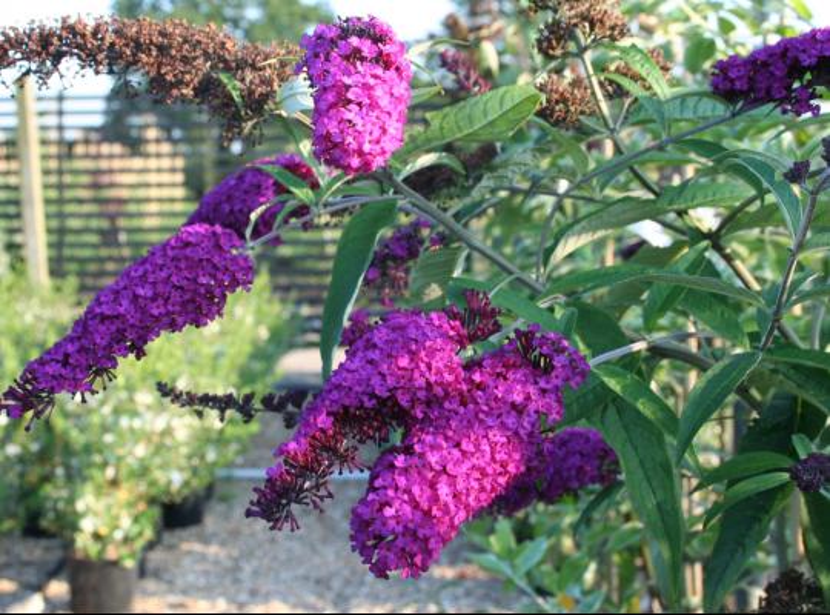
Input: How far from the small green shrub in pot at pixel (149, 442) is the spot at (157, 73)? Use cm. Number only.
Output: 269
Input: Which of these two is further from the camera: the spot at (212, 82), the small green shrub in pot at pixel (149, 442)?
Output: small green shrub in pot at pixel (149, 442)
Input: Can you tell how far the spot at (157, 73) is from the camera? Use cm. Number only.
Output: 240
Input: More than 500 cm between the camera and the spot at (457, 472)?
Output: no
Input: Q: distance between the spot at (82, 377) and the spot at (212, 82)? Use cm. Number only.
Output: 45
